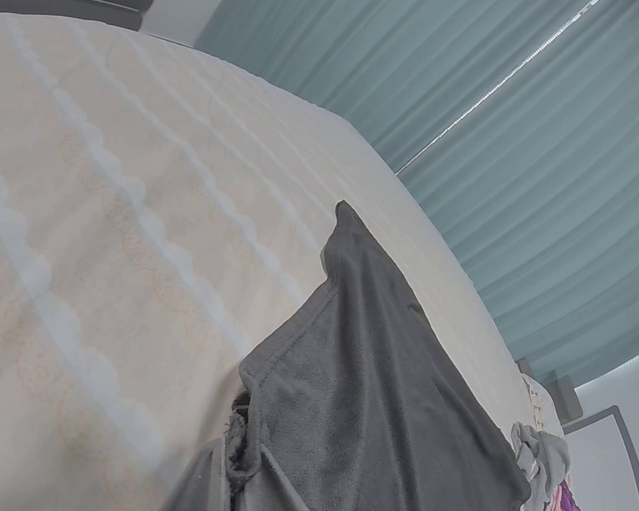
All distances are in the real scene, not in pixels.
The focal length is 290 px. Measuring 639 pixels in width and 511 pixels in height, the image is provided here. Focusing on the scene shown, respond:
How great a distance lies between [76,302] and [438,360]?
36.1cm

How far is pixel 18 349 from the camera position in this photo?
0.211 ft

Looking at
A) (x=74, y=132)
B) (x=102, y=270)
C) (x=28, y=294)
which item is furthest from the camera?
(x=74, y=132)

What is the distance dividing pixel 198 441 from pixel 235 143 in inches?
11.34

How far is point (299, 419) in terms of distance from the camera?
137 mm

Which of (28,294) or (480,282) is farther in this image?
(480,282)

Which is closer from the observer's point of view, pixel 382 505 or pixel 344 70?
pixel 382 505

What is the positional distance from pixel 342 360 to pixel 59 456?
6.72 inches

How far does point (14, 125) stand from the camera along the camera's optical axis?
0.11 metres

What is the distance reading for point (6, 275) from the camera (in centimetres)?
7.3

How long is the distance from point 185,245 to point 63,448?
0.419 feet

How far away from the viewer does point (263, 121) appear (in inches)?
16.29

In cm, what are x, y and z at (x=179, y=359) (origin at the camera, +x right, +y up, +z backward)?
(-6.5, -4.9, -11.8)

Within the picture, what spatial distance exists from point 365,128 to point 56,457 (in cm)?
177.7

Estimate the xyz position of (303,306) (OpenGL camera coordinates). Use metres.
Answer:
(-0.011, -0.037, -0.209)

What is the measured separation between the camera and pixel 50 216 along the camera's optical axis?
0.338 ft

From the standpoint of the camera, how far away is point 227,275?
17.5cm

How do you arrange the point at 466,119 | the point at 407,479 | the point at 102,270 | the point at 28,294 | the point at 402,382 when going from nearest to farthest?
the point at 28,294, the point at 102,270, the point at 407,479, the point at 402,382, the point at 466,119

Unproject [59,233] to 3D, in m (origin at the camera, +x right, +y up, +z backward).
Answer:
(-0.123, 0.016, -0.102)

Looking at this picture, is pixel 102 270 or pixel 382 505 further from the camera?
pixel 382 505

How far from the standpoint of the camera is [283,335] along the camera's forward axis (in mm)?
174

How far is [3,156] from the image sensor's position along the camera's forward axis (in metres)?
0.09

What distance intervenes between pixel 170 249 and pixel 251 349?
0.249ft
